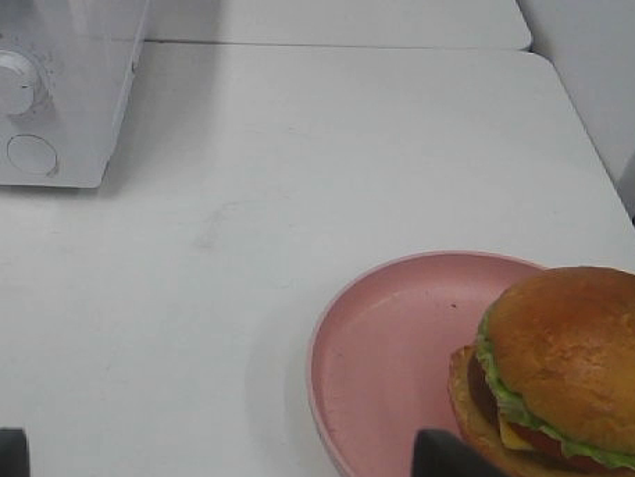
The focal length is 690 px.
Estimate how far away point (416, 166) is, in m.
0.567
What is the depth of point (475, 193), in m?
0.544
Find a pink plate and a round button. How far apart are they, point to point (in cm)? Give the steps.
Pink plate: at (386, 337), depth ≈ 43.5 cm
Round button: at (32, 155), depth ≈ 50.2 cm
Gap in the image plane ≈ 27.2 cm
Depth gap = 50.2 − 43.5 = 6.7 cm
Distance = √(gap in the image plane² + depth gap²) = √(27.2² + 6.7²) = 28.0 cm
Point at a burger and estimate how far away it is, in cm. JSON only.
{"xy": [557, 388], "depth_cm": 31.9}
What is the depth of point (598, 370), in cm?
31.1
